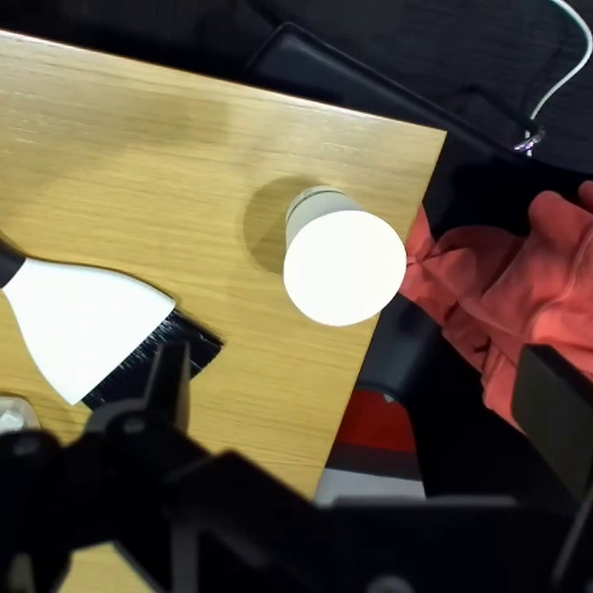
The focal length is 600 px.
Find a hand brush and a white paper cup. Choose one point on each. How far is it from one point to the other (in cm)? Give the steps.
Hand brush: pixel (98, 318), depth ≈ 53.2 cm
White paper cup: pixel (343, 258), depth ≈ 43.6 cm
Offset across the image ≈ 20.5 cm
Depth offset = 53.2 − 43.6 = 9.6 cm
Distance = √(offset across the image² + depth offset²) = √(20.5² + 9.6²) = 22.6 cm
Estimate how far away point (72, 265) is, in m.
0.530
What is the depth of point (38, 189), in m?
0.503
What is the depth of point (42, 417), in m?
0.612
